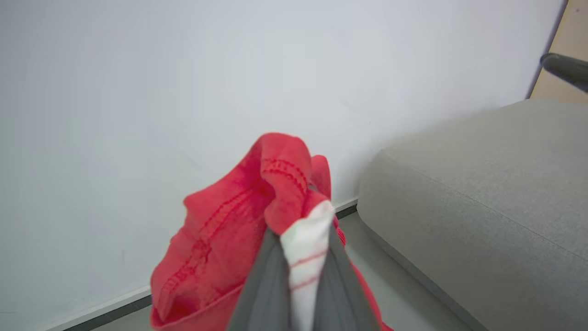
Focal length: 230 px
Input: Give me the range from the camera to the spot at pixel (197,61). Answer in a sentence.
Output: From the look of it, the spot at pixel (197,61) is 41.4 cm from the camera.
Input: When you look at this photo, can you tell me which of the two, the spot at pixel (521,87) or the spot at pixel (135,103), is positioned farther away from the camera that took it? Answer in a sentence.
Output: Between the spot at pixel (521,87) and the spot at pixel (135,103), the object deeper in the scene is the spot at pixel (521,87).
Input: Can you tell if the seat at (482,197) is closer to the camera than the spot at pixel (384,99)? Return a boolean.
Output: true
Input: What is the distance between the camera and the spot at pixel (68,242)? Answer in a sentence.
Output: The range from the camera to the spot at pixel (68,242) is 43.0 cm.
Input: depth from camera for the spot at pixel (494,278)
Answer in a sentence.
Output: In camera coordinates, the spot at pixel (494,278) has a depth of 38.5 cm.
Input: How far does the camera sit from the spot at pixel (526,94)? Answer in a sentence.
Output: Looking through the camera, the spot at pixel (526,94) is about 125.1 cm away.
